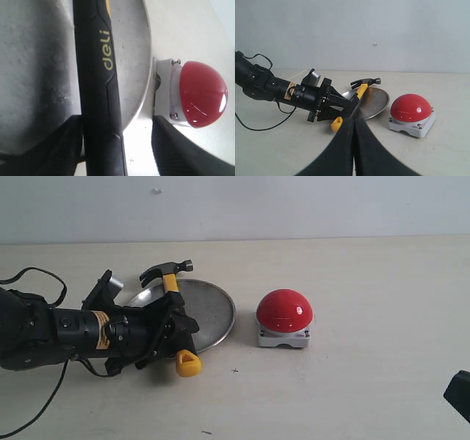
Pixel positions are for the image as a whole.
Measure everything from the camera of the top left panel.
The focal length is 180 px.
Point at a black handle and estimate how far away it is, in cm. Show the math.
Position in the image: (97, 73)
Opposite edges: (79, 89), (118, 86)
Span in the image = sqrt((118 - 79)^2 + (89 - 86)^2) = 39 px
Physical span: about 2.3 cm
Distance from the camera = focal length * physical span / span in the image = 180 * 2.3 / 39 = 10.6 cm
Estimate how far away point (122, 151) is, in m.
0.106
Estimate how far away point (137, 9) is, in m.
0.206
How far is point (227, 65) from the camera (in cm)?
63.3
